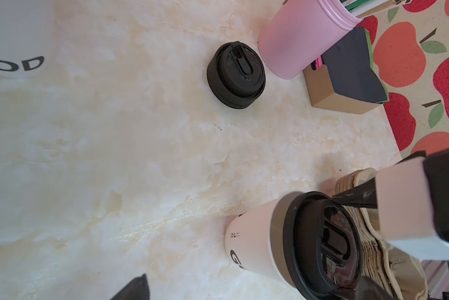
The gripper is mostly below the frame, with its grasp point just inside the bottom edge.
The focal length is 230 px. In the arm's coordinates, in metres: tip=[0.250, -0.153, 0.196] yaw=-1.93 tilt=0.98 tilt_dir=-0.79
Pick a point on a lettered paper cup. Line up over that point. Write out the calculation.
Lettered paper cup: pixel (250, 243)
Going straight down, the gripper lands at: (154, 269)
Error right in the image ≈ 0.076 m
Error up in the image ≈ 0.023 m
Image right, in the arm's axes = (cos(yaw), sin(yaw)) = (cos(-1.93), sin(-1.93)) = (-0.352, -0.936)
Image up, in the arm's axes = (-sin(yaw), cos(yaw)) = (0.936, -0.352)
Move = error right × image right + error up × image up = 0.076 × (-0.352, -0.936) + 0.023 × (0.936, -0.352) = (-0.005, -0.079) m
Target = tip + move = (0.250, -0.153) + (-0.005, -0.079) = (0.245, -0.232) m
Distance to move = √((-0.005)² + (-0.079)²) = 0.079 m
Lined up to begin with (within 0.02 m)? 0.079 ≥ 0.02, so no
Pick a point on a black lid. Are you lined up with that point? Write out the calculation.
Black lid: pixel (322, 246)
Going straight down, the gripper lands at: (154, 269)
Error right in the image ≈ 0.094 m
Error up in the image ≈ 0.018 m
Image right, in the arm's axes = (cos(yaw), sin(yaw)) = (cos(-1.93), sin(-1.93)) = (-0.352, -0.936)
Image up, in the arm's axes = (-sin(yaw), cos(yaw)) = (0.936, -0.352)
Move = error right × image right + error up × image up = 0.094 × (-0.352, -0.936) + 0.018 × (0.936, -0.352) = (-0.016, -0.094) m
Target = tip + move = (0.250, -0.153) + (-0.016, -0.094) = (0.234, -0.247) m
Distance to move = √((-0.016)² + (-0.094)²) = 0.095 m
Lined up (within 0.02 m)? 0.095 ≥ 0.02, so no
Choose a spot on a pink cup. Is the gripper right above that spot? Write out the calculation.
Pink cup: pixel (301, 32)
Going straight down, the gripper lands at: (154, 269)
Error right in the image ≈ 0.159 m
Error up in the image ≈ 0.327 m
Image right, in the arm's axes = (cos(yaw), sin(yaw)) = (cos(-1.93), sin(-1.93)) = (-0.352, -0.936)
Image up, in the arm's axes = (-sin(yaw), cos(yaw)) = (0.936, -0.352)
Move = error right × image right + error up × image up = 0.159 × (-0.352, -0.936) + 0.327 × (0.936, -0.352) = (0.250, -0.264) m
Target = tip + move = (0.250, -0.153) + (0.250, -0.264) = (0.500, -0.417) m
Distance to move = √(0.250² + (-0.264)²) = 0.364 m
Lined up (within 0.02 m)? 0.364 ≥ 0.02, so no
